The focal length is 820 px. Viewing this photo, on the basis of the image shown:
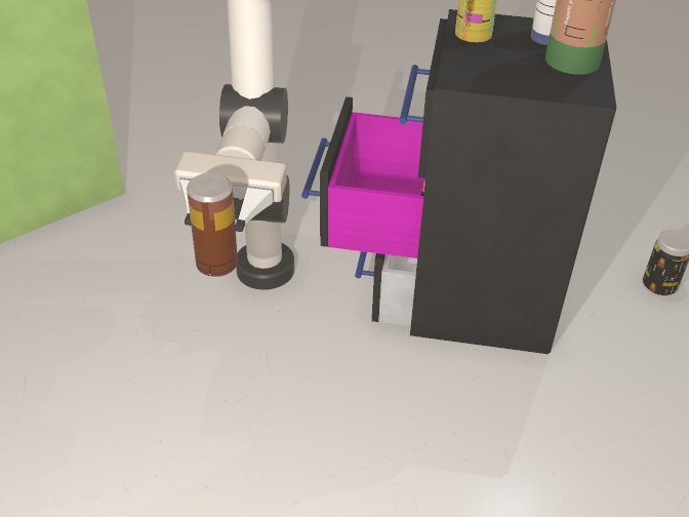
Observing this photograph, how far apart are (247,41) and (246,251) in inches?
17.75

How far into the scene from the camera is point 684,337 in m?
1.384

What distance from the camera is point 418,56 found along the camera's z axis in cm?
211.0

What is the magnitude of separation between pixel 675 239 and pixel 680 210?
272 mm

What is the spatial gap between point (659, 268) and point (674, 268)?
0.079 ft

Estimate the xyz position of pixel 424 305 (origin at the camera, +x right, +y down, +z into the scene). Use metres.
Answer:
(0.130, 0.076, 1.327)

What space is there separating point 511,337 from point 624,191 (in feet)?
1.782

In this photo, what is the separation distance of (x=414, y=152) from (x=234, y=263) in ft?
1.559

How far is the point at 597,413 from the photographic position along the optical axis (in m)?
1.261

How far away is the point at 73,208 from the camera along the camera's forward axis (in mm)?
1595

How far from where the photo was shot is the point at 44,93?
4.693 feet

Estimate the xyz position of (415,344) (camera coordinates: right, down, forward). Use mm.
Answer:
(119, 143, 1365)

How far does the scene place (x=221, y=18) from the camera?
7.360ft

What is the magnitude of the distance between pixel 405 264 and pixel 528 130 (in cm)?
47.1

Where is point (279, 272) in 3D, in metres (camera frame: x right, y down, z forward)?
(-0.113, 0.024, 1.441)

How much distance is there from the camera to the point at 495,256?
1.235 metres

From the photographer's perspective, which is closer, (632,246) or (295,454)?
(295,454)

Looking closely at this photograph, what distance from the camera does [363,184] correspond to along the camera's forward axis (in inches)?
55.91

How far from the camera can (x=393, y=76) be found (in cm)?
203.2
